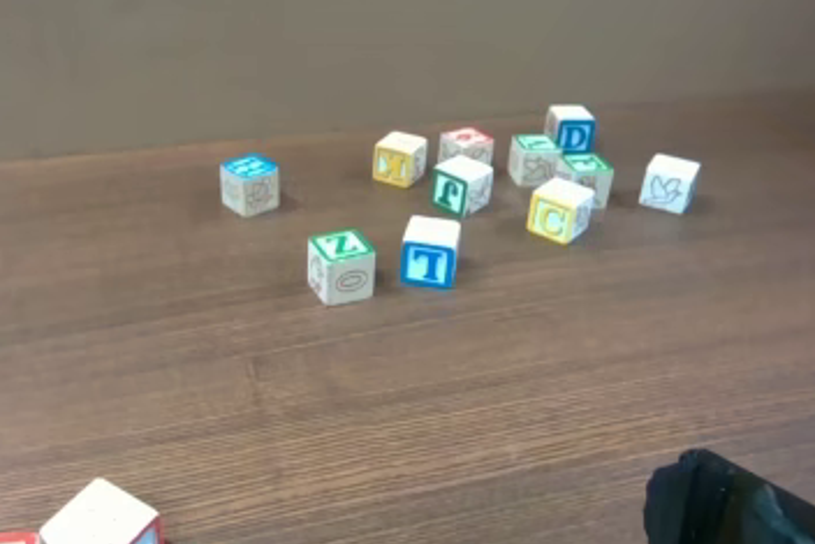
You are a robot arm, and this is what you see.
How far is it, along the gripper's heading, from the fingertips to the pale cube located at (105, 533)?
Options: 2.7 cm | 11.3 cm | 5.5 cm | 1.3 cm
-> 11.3 cm
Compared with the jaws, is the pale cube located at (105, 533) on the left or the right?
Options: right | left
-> left
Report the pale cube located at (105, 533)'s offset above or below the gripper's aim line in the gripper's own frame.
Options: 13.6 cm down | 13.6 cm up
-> 13.6 cm down
